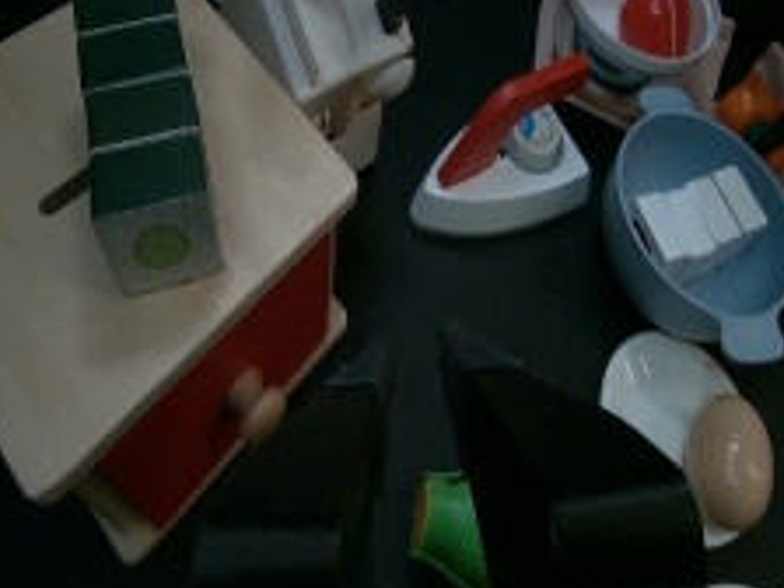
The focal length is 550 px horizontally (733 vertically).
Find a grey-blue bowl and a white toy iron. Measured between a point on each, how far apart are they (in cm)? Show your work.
Grey-blue bowl: at (757, 285), depth ≈ 36.7 cm
White toy iron: at (512, 169), depth ≈ 38.5 cm
Gap across the image ≈ 17.3 cm
Depth gap = 38.5 − 36.7 = 1.8 cm
Straight-line distance = √(gap across the image² + depth gap²) = √(17.3² + 1.8²) = 17.4 cm
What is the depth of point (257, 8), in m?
0.28
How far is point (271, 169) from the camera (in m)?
0.24
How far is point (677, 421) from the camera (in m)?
0.35
